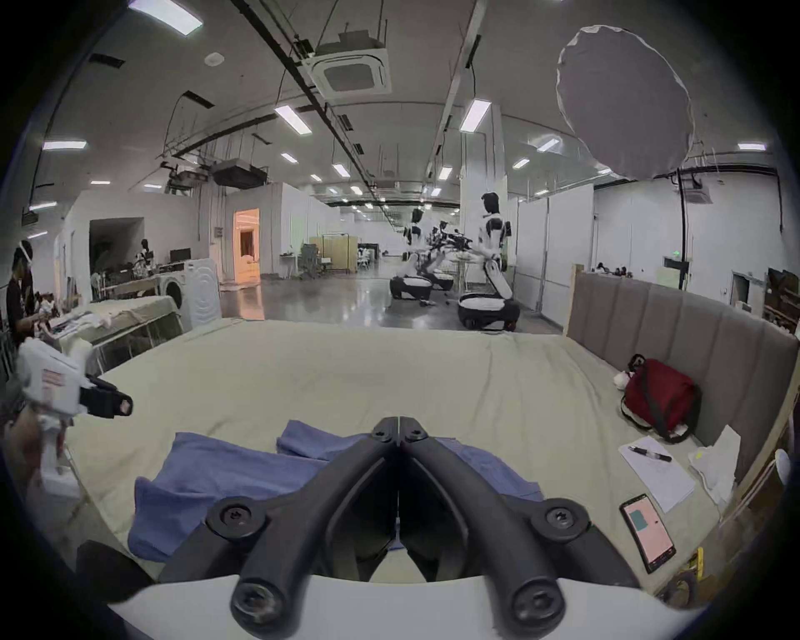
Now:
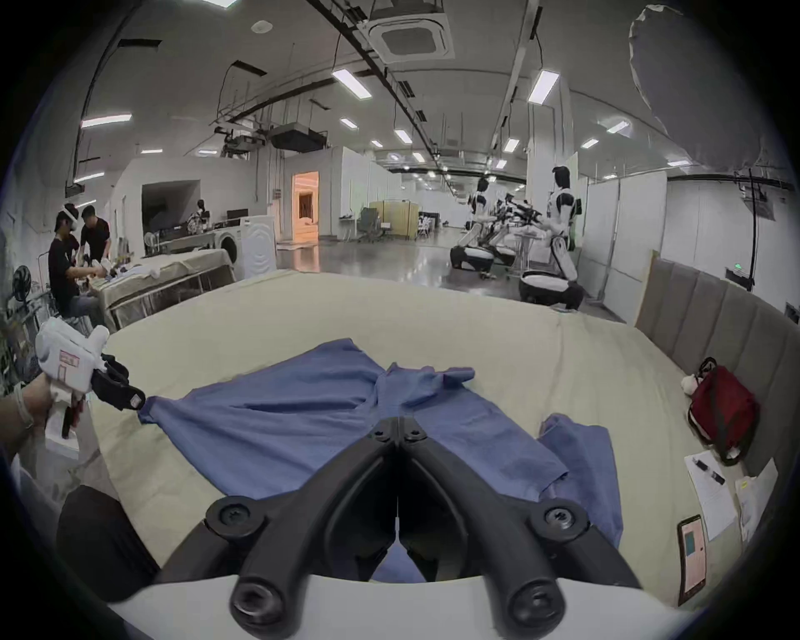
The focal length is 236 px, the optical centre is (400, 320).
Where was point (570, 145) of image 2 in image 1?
[501, 168]
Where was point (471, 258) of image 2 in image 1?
[411, 287]
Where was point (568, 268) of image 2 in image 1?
[503, 287]
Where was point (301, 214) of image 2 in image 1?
[243, 252]
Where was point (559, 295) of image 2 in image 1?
[496, 314]
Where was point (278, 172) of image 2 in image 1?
[220, 210]
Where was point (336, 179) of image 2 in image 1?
[276, 215]
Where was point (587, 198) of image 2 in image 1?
[518, 217]
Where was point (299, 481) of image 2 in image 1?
hidden
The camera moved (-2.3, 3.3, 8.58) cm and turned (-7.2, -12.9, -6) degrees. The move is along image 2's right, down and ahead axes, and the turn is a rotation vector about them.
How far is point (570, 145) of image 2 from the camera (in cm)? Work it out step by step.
Same point in image 1: (501, 168)
Lens distortion: too large to triangulate
Depth by eye: about 359.0 cm
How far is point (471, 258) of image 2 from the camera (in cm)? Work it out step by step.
Same point in image 1: (411, 287)
Lens distortion: small
Without the rotation = (411, 287) rotated by (7.2, 12.9, 6) degrees = (472, 258)
Disparity in x = 472 - 471 = 1 px, too small to triangulate
Depth by eye: about 352.0 cm
